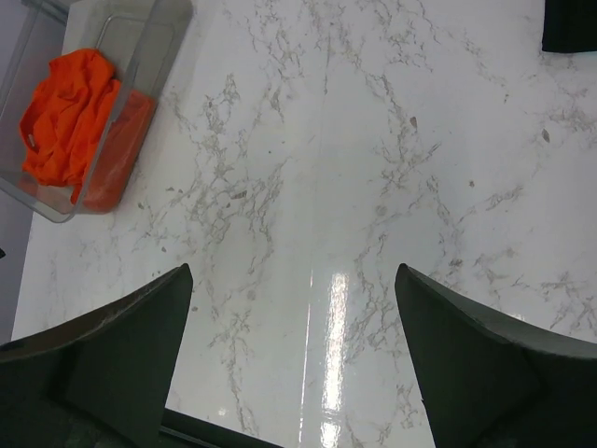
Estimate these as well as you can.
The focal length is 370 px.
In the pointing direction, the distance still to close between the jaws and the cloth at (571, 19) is 28.4 centimetres.
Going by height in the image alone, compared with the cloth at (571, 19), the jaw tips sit lower.
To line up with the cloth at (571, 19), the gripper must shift right.
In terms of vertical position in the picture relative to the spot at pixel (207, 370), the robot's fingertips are further up.
